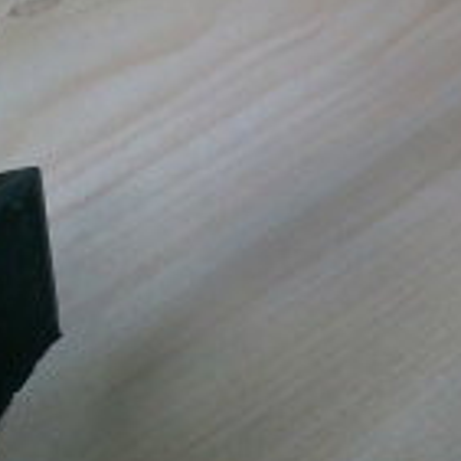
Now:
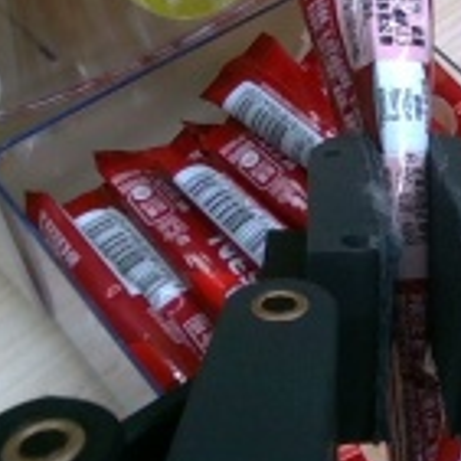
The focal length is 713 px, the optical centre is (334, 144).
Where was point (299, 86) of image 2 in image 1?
out of view
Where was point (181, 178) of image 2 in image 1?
out of view
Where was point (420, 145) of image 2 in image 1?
out of view
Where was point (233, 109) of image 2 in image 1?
out of view
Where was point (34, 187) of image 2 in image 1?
out of view
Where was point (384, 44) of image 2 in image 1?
out of view
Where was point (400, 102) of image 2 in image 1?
out of view
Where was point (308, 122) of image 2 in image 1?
out of view
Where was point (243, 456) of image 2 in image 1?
on the gripper
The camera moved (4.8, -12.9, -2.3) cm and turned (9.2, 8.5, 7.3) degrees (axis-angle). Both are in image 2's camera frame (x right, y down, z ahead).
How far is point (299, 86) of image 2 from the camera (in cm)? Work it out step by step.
Same point in image 1: out of view, so can't triangulate
Depth by eye ≈ 19.4 cm
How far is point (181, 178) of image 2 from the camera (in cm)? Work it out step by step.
Same point in image 1: out of view, so can't triangulate
Depth by eye ≈ 17.7 cm
